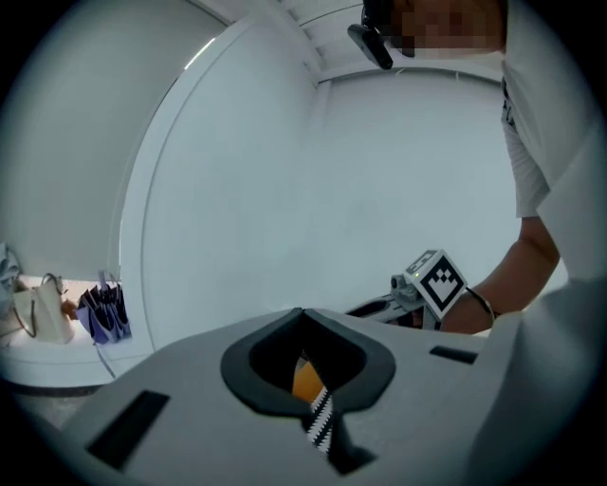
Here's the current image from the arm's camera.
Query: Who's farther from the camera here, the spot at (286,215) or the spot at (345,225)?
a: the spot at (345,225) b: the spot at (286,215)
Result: b
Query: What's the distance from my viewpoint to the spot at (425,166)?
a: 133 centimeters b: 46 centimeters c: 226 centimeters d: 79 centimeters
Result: d
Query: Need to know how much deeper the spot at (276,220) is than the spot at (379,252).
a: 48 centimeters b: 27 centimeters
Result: b
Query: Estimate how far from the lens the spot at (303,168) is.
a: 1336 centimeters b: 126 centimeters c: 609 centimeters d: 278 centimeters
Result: b
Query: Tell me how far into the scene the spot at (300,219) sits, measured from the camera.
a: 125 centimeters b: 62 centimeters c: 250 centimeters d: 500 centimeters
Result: a
